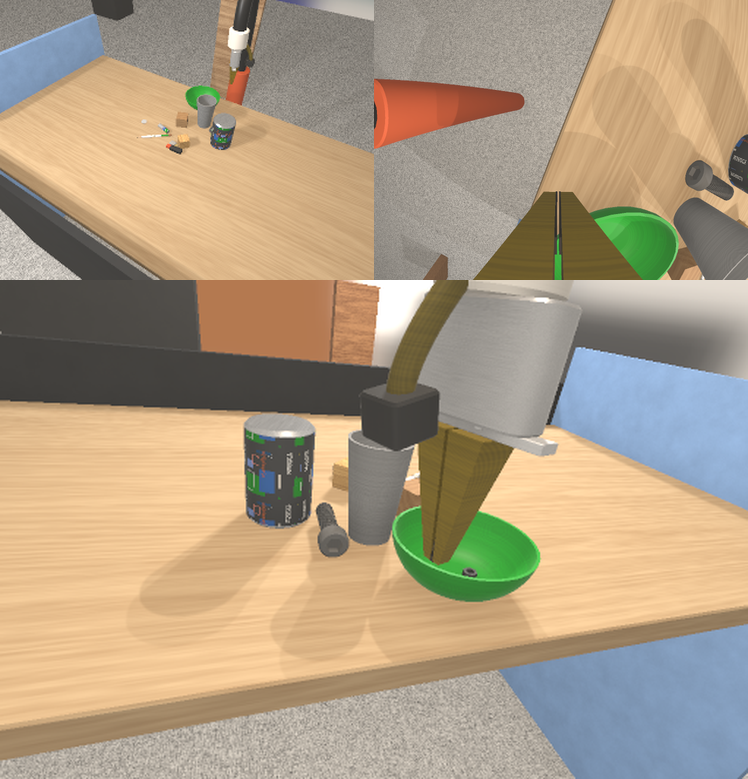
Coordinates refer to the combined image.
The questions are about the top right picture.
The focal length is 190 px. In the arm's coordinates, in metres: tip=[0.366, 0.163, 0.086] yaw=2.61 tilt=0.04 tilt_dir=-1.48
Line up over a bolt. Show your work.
Bolt: pixel (706, 179)
Where the gripper would land: (560, 153)
Offset right in the image ≈ 0.145 m
Offset up in the image ≈ -0.020 m
Image right, in the arm's axes = (cos(yaw), sin(yaw)) = (cos(2.61), sin(2.61)) = (-0.862, 0.507)
Image up, in the arm's axes = (-sin(yaw), cos(yaw)) = (-0.507, -0.862)
Move = offset right × image right + offset up × image up = 0.145 × (-0.862, 0.507) + (-0.020) × (-0.507, -0.862) = (-0.115, 0.091) m
Goal = tip + move = (0.366, 0.163) + (-0.115, 0.091) = (0.251, 0.254) m
Length of the move = √((-0.115)² + 0.091²) = 0.147 m
Lined up before the move (within 0.02 m)? 0.147 ≥ 0.02, so no
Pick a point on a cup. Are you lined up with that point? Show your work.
Cup: pixel (714, 240)
Where the gripper would land: (560, 153)
Offset right in the image ≈ 0.138 m
Offset up in the image ≈ -0.063 m
Image right, in the arm's axes = (cos(yaw), sin(yaw)) = (cos(2.61), sin(2.61)) = (-0.862, 0.507)
Image up, in the arm's axes = (-sin(yaw), cos(yaw)) = (-0.507, -0.862)
Move = offset right × image right + offset up × image up = 0.138 × (-0.862, 0.507) + (-0.063) × (-0.507, -0.862) = (-0.087, 0.124) m
Goal = tip + move = (0.366, 0.163) + (-0.087, 0.124) = (0.279, 0.287) m
Length of the move = √((-0.087)² + 0.124²) = 0.151 m
Lined up (within 0.02 m)? 0.151 ≥ 0.02, so no
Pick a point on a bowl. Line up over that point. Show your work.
Bowl: pixel (636, 240)
Where the gripper would land: (560, 153)
Offset right in the image ≈ 0.089 m
Offset up in the image ≈ -0.106 m
Image right, in the arm's axes = (cos(yaw), sin(yaw)) = (cos(2.61), sin(2.61)) = (-0.862, 0.507)
Image up, in the arm's axes = (-sin(yaw), cos(yaw)) = (-0.507, -0.862)
Move = offset right × image right + offset up × image up = 0.089 × (-0.862, 0.507) + (-0.106) × (-0.507, -0.862) = (-0.023, 0.136) m
Goal = tip + move = (0.366, 0.163) + (-0.023, 0.136) = (0.343, 0.299) m
Length of the move = √((-0.023)² + 0.136²) = 0.138 m
Lined up before the move (within 0.02 m)? 0.138 ≥ 0.02, so no
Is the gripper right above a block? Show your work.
Block: pixel (684, 266)
Where the gripper would land: (560, 153)
Offset right in the image ≈ 0.159 m
Offset up in the image ≈ -0.144 m
Image right, in the arm's axes = (cos(yaw), sin(yaw)) = (cos(2.61), sin(2.61)) = (-0.862, 0.507)
Image up, in the arm's axes = (-sin(yaw), cos(yaw)) = (-0.507, -0.862)
Move = offset right × image right + offset up × image up = 0.159 × (-0.862, 0.507) + (-0.144) × (-0.507, -0.862) = (-0.064, 0.205) m
Goal = tip + move = (0.366, 0.163) + (-0.064, 0.205) = (0.302, 0.368) m
Length of the move = √((-0.064)² + 0.205²) = 0.215 m
Lined up (within 0.02 m)? 0.215 ≥ 0.02, so no
